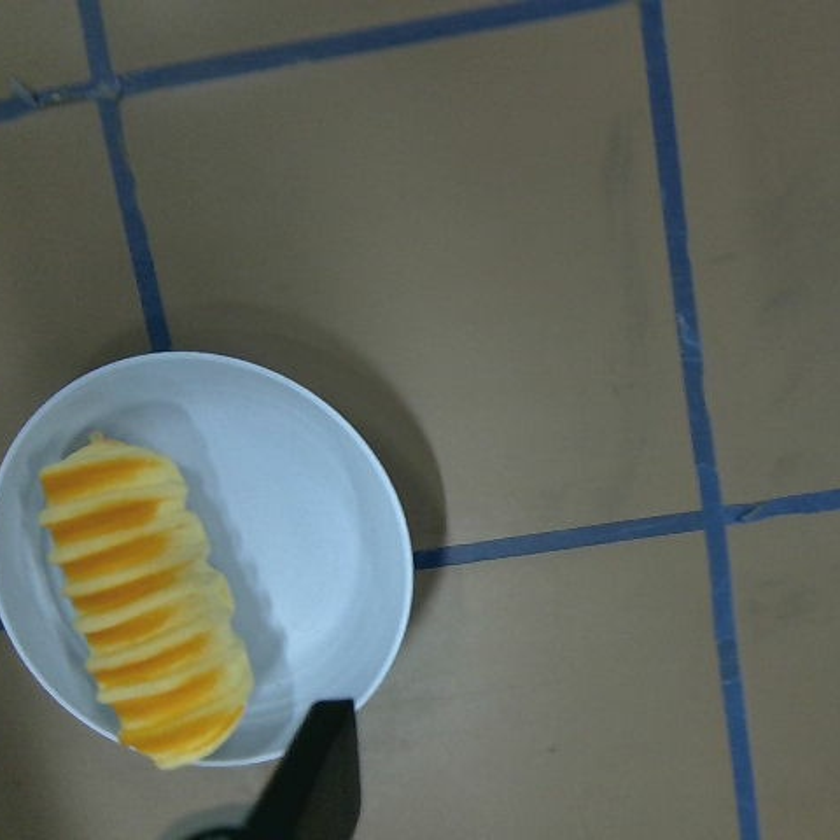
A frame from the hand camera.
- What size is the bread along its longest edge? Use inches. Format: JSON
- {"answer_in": 6.0}
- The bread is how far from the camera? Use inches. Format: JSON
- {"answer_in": 14.1}
